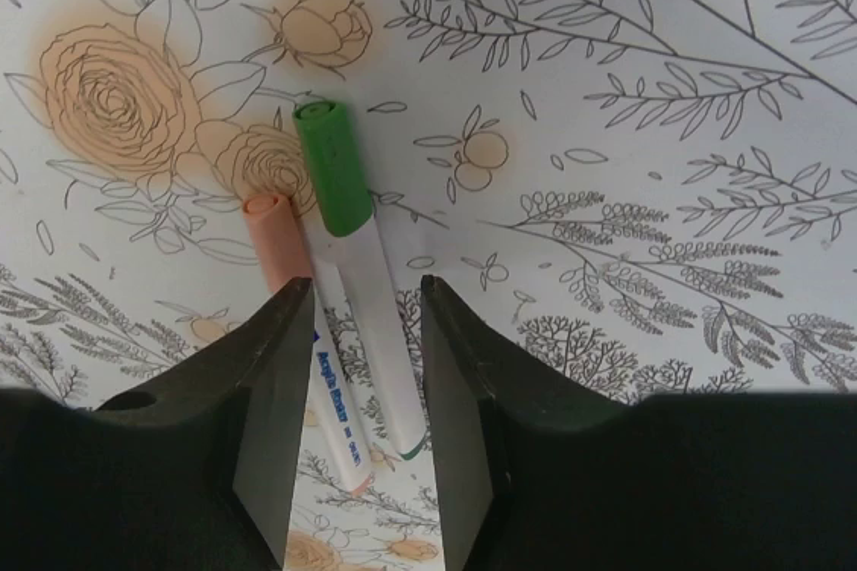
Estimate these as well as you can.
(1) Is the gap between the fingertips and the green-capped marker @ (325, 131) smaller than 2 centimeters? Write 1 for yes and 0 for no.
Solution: 0
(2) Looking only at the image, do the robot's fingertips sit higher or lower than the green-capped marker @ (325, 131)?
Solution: lower
